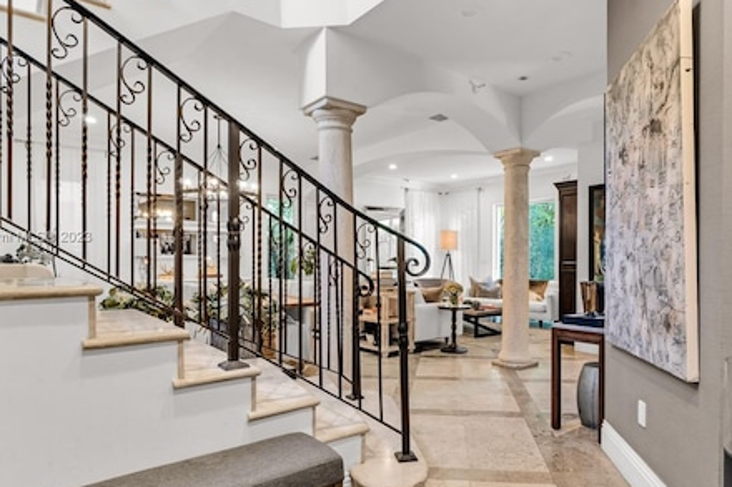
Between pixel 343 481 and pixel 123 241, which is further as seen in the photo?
pixel 123 241

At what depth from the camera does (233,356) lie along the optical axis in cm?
224

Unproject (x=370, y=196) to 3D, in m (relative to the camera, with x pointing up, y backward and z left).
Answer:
(1.01, -10.49, -0.14)

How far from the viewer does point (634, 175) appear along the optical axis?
226cm

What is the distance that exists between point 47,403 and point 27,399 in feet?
0.18

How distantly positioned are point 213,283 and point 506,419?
4608 millimetres

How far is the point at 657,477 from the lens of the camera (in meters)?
2.12

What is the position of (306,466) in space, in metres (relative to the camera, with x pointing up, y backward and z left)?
(-0.82, -1.84, 0.21)

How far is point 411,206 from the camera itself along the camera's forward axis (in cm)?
1112

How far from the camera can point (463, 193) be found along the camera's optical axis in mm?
11152

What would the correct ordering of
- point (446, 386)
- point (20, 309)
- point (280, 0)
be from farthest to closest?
point (446, 386) > point (280, 0) > point (20, 309)

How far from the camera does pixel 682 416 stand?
1.90 meters

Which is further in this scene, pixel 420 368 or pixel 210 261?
pixel 210 261

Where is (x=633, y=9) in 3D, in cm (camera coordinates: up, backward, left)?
(123, -241, -140)

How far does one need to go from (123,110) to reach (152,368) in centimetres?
484

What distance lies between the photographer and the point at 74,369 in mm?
1749

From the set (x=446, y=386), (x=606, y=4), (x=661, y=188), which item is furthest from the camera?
(x=446, y=386)

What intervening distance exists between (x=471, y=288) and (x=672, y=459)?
7.65 metres

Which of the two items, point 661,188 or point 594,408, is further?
point 594,408

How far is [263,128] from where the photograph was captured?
20.5 feet

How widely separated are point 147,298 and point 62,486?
0.71 meters

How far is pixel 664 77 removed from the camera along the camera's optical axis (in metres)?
1.92

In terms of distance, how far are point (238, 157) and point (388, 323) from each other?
4009 millimetres
